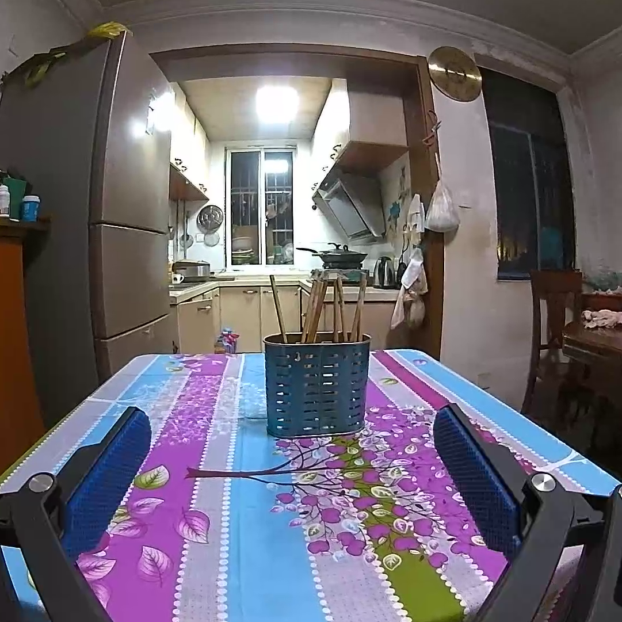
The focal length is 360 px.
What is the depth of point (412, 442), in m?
0.45
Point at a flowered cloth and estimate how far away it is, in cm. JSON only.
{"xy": [235, 517], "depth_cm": 31.0}
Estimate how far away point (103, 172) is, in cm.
90.1
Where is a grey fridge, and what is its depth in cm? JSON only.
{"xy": [119, 201], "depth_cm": 101.4}
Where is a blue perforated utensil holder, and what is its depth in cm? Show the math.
Position in the image: (318, 386)
Edge pixels: (266, 386), (365, 385)
Apparent size = sqrt((365 - 266)**2 + (386 - 385)**2) = 99 px
Physical size ~ 14.0 cm
Depth = focal length * physical size / apparent size = 360 * 14.0 / 99 = 50.9 cm
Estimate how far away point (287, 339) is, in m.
0.53
